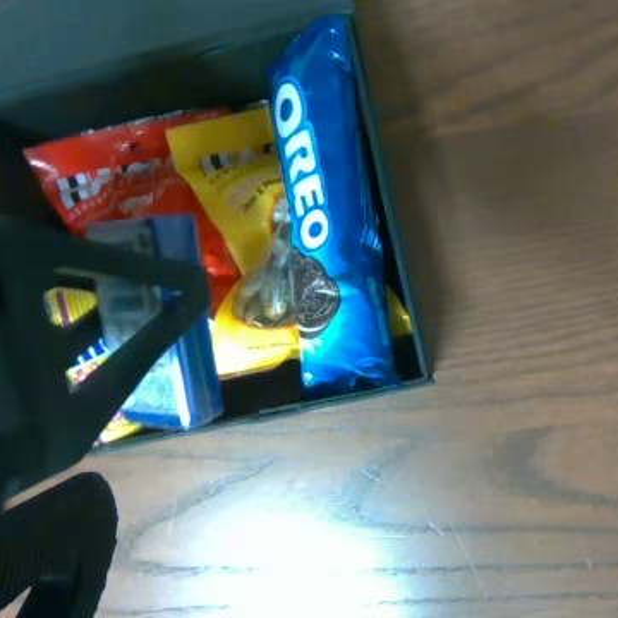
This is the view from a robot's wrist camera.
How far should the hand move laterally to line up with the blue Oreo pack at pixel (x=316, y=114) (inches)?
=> left 1.2
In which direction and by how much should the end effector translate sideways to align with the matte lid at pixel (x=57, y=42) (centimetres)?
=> left 16.4
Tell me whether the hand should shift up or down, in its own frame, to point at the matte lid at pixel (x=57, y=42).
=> up
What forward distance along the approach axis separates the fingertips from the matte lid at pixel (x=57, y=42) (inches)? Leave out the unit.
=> 9.4
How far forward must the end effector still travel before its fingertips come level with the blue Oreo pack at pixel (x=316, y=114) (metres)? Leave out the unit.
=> 0.197
